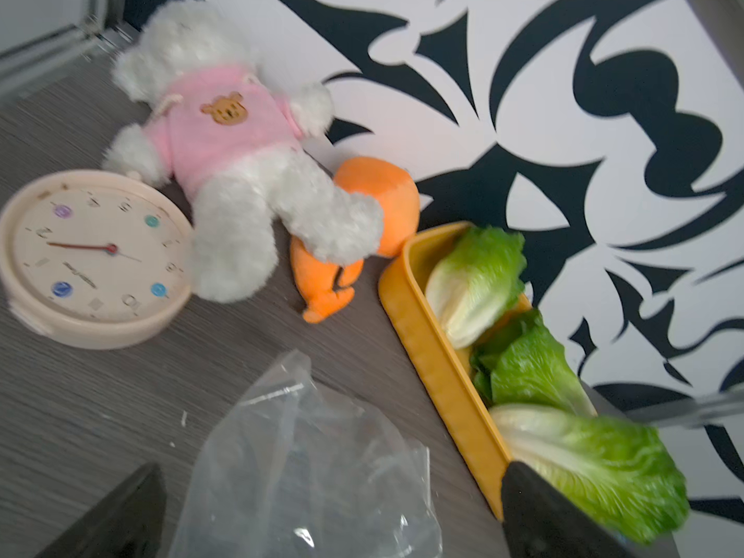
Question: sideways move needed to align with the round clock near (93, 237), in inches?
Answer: Taken left-right from the claw, the round clock near (93, 237) is located 6in to the left.

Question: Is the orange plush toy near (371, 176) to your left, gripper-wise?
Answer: no

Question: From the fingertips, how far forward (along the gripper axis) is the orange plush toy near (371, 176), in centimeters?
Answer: Measured along the approach axis, the fingertips are short of the orange plush toy near (371, 176) by 32cm.

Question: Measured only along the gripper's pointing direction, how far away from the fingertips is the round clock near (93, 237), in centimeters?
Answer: The forward offset of the round clock near (93, 237) from the gripper's fingertips along the approach axis is 17cm.

